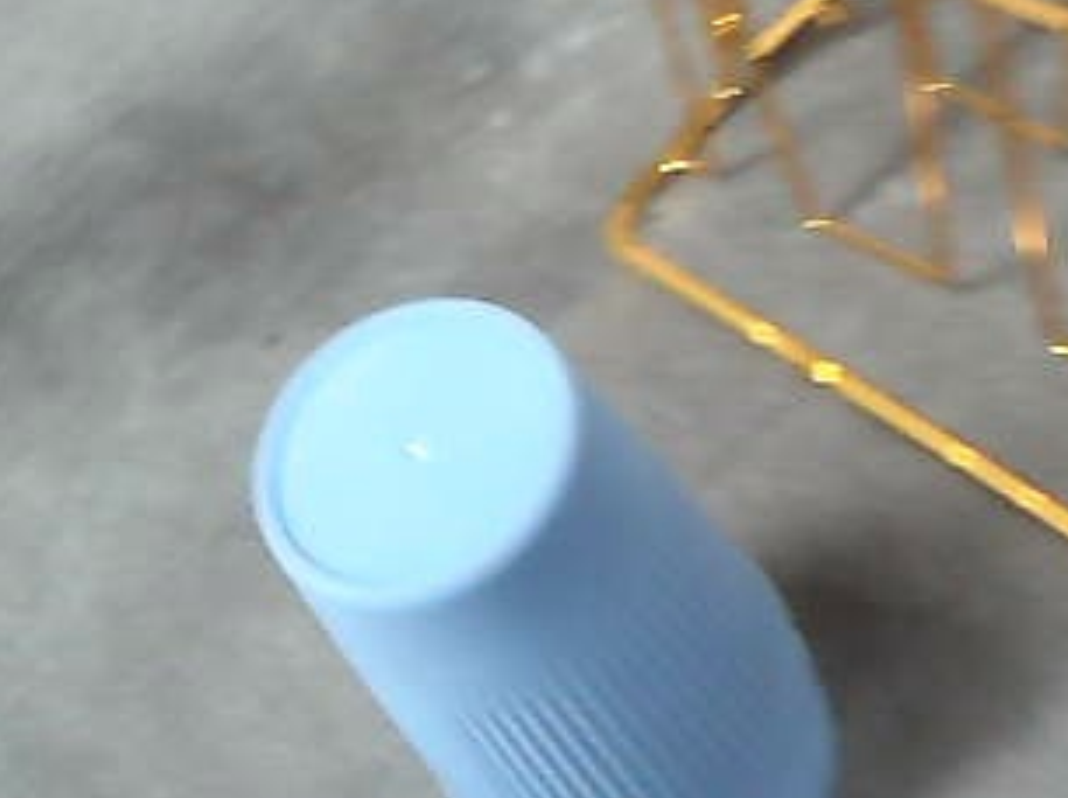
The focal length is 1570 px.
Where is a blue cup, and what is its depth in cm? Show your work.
Location: (576, 645)
Edges: (396, 726), (697, 508)
Size in pixels = √((697 − 396)² + (726 − 508)²) = 372 px
True size ≈ 6.7 cm
Depth = focal length × true size ÷ size in pixels = 1570 × 6.7 ÷ 372 = 28.3 cm
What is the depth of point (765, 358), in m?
0.419
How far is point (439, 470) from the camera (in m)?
0.251
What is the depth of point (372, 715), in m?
0.406
